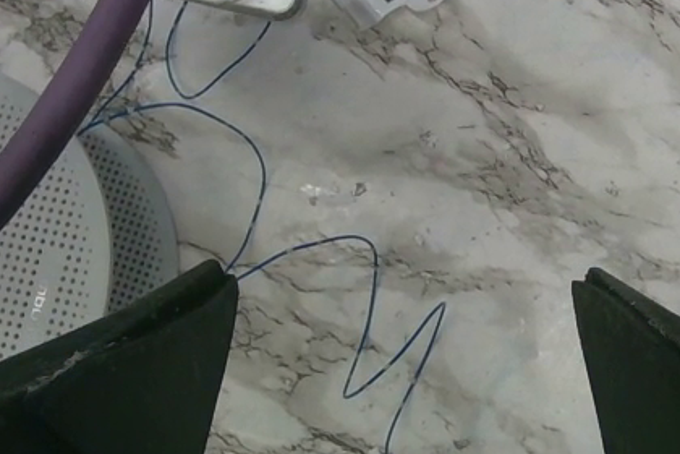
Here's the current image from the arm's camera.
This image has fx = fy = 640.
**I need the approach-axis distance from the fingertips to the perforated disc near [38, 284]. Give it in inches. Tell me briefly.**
The gripper's remaining advance to be level with the perforated disc near [38, 284] is 2.6 in.

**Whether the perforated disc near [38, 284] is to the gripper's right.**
No

